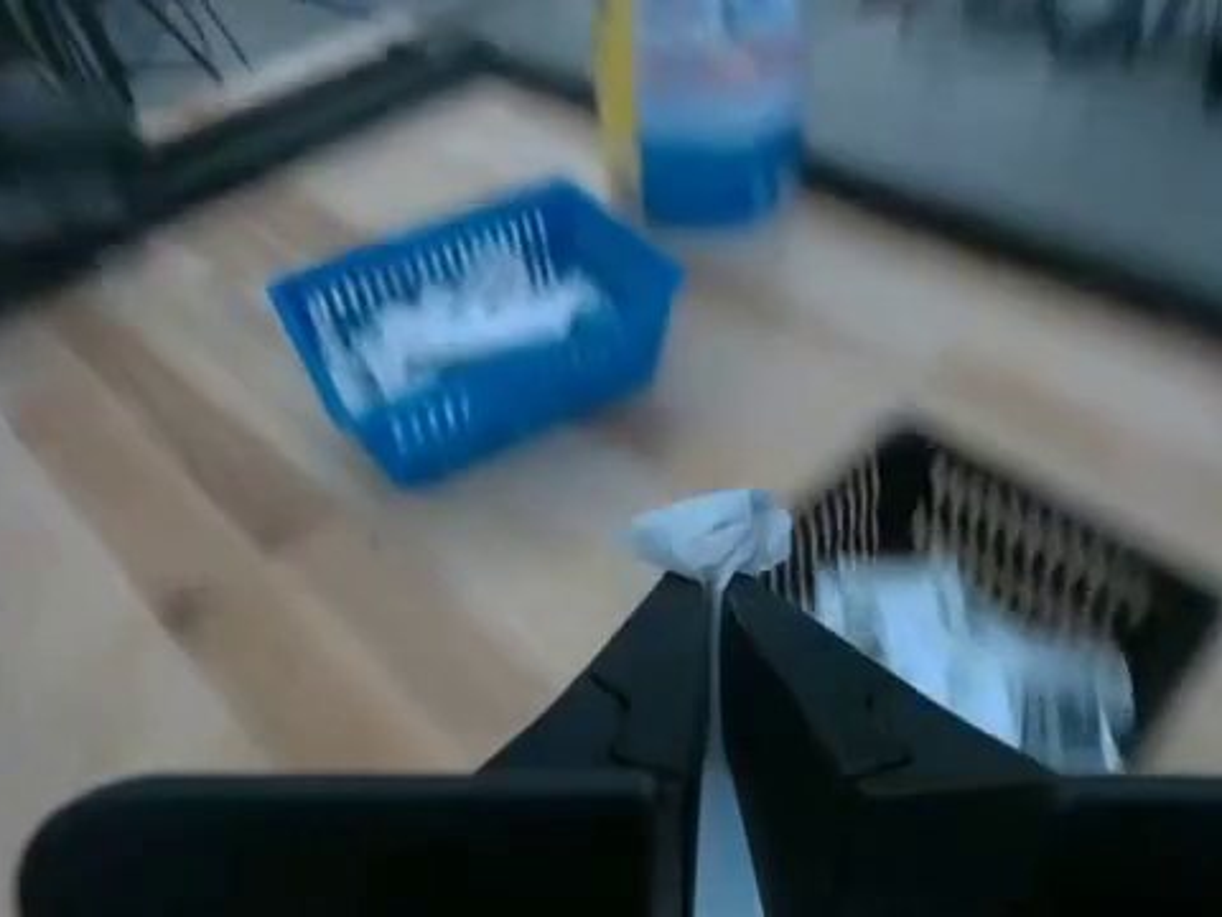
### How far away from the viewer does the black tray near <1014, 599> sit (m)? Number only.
0.260

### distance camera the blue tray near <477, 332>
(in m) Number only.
0.360

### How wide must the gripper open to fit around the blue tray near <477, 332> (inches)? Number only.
6.0

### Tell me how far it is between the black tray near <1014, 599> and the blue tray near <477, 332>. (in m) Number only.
0.236

